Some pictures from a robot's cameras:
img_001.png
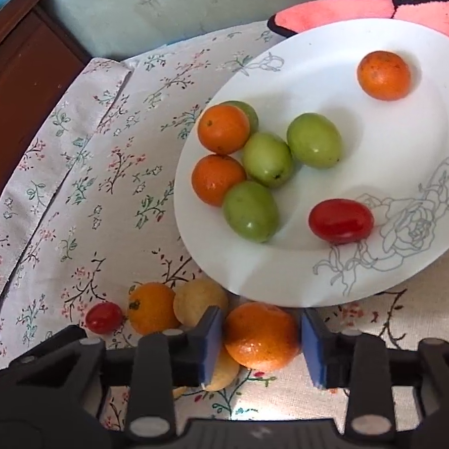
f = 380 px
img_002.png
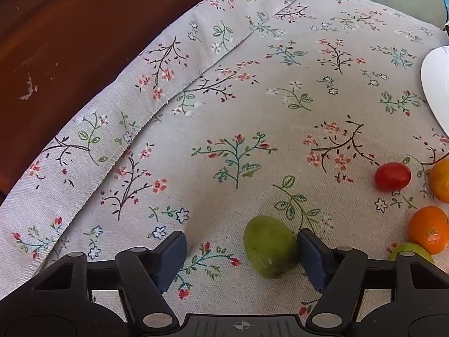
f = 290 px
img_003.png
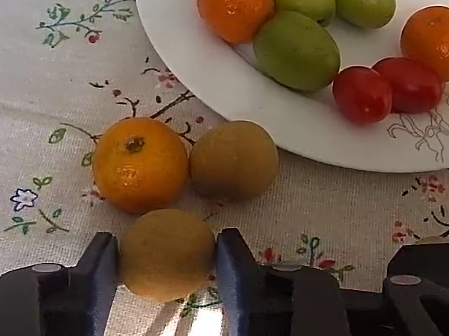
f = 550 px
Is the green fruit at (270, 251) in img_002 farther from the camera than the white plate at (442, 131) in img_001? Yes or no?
no
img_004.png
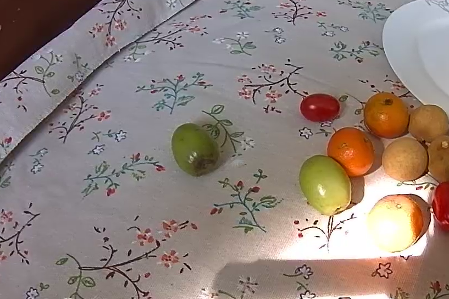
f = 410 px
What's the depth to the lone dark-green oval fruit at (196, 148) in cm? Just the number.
24.6
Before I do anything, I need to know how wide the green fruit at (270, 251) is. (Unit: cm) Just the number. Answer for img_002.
2.9
